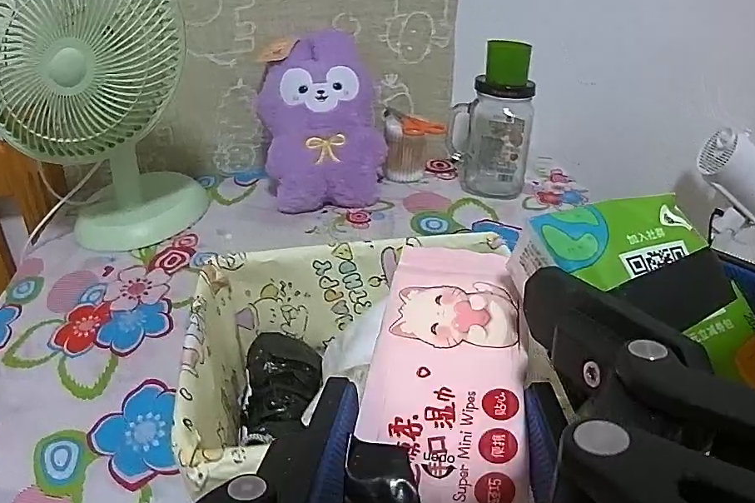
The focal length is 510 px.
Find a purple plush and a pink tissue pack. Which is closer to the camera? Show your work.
Purple plush: pixel (315, 101), depth ≈ 53.9 cm
Pink tissue pack: pixel (445, 383), depth ≈ 11.8 cm
Depths: 11.8 < 53.9
Answer: pink tissue pack
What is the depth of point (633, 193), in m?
0.85
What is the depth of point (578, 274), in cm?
11.9
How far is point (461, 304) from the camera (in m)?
0.14
